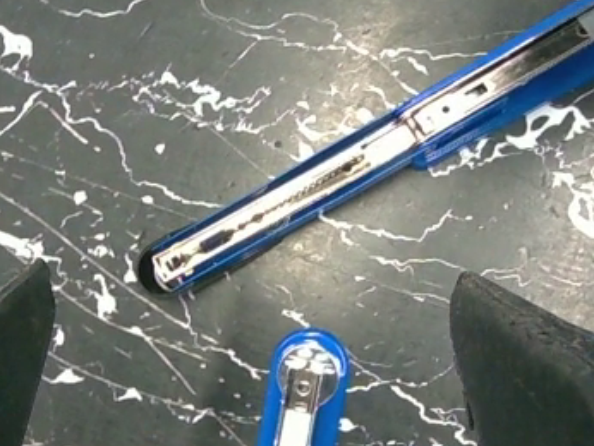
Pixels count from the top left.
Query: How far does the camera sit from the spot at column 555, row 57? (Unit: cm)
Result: 30 centimetres.
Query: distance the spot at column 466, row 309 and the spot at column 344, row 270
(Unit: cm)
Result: 19 centimetres.
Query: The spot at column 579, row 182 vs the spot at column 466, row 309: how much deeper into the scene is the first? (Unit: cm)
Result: 18 centimetres.
